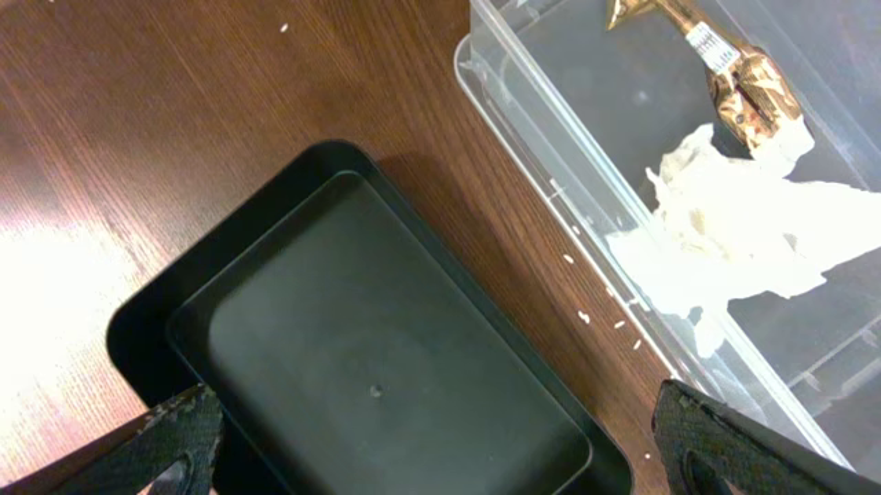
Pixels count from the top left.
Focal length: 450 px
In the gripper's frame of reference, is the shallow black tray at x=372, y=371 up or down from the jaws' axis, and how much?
12.9 cm down

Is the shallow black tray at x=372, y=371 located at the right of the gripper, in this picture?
No

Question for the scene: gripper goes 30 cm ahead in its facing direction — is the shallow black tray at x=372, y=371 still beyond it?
No

